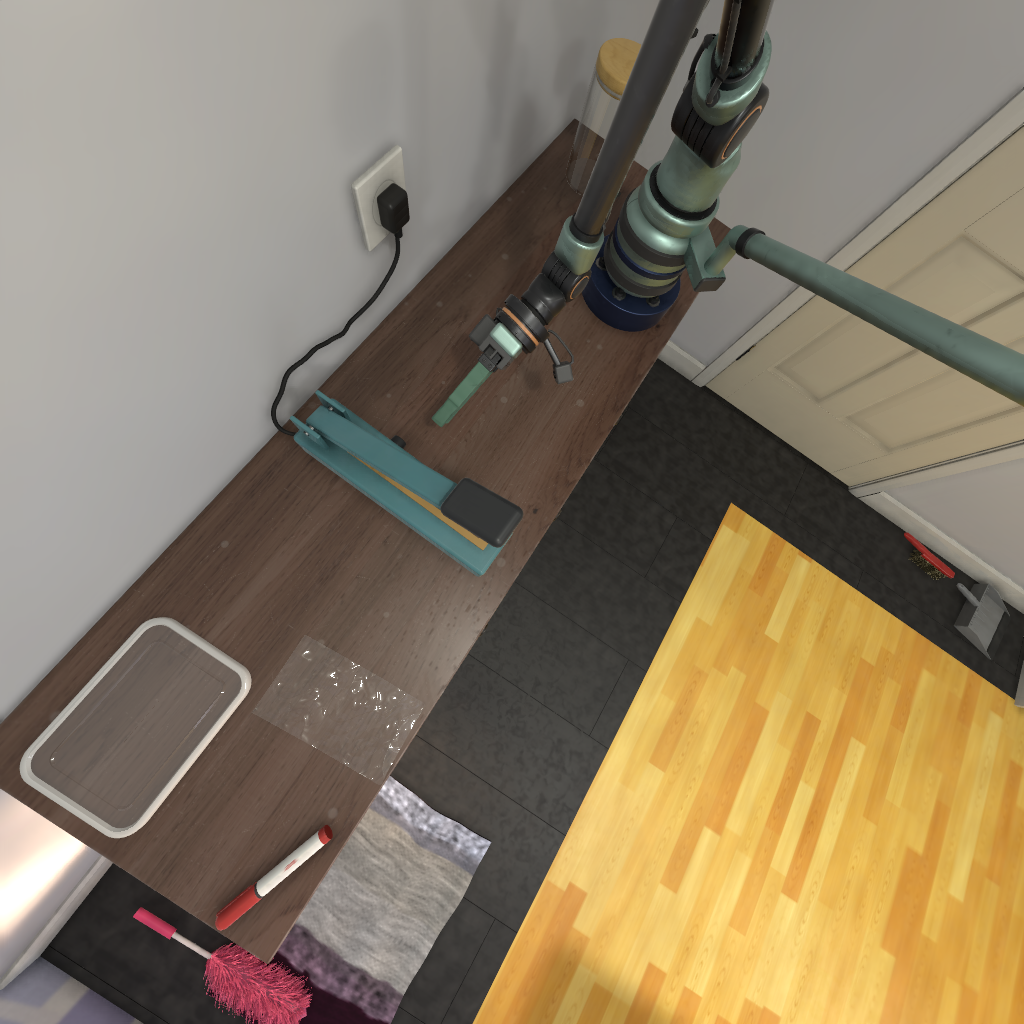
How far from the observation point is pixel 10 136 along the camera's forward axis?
0.218m

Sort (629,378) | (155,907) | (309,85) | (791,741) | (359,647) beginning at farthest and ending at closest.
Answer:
(791,741) > (155,907) > (629,378) > (359,647) > (309,85)

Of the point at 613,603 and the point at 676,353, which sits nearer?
the point at 613,603

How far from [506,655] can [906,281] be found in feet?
5.206

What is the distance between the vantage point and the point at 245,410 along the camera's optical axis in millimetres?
499

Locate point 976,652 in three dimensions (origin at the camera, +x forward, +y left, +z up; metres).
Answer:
(1.641, -1.973, -0.597)

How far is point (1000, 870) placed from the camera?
57.26 inches

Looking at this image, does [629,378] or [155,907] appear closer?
[629,378]

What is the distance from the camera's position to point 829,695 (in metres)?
1.490

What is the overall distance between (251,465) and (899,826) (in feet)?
7.713

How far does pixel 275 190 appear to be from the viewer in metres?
0.365

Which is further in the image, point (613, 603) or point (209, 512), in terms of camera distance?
point (613, 603)

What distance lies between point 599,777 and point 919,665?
142.9 centimetres

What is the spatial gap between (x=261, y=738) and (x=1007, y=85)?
5.526 feet

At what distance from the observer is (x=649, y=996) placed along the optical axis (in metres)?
1.186

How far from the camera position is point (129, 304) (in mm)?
317

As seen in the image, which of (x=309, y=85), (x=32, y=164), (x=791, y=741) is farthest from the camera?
(x=791, y=741)

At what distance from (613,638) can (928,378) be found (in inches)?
50.73

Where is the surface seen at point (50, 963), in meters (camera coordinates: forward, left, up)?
(0.988, 1.180, -1.154)

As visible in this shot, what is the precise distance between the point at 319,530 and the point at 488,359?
1.107 ft

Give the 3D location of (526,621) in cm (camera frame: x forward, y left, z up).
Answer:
(136.3, -5.1, -38.6)

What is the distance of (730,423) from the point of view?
5.519 feet

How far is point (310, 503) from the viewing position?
56.2 centimetres
